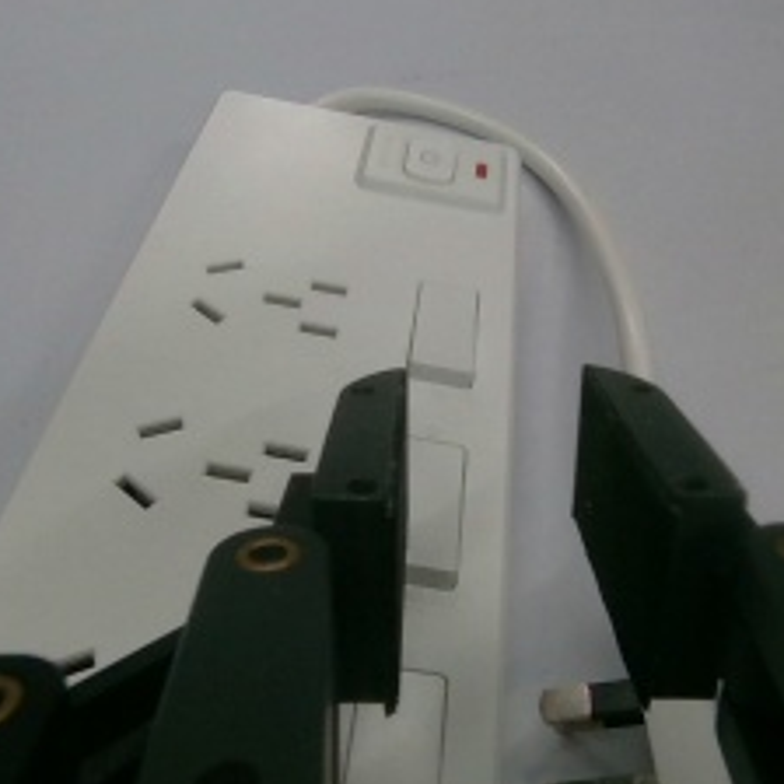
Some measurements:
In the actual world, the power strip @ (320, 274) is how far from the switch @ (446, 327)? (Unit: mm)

31

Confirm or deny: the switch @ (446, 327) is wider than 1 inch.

Nope

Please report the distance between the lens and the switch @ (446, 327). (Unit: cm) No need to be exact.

17

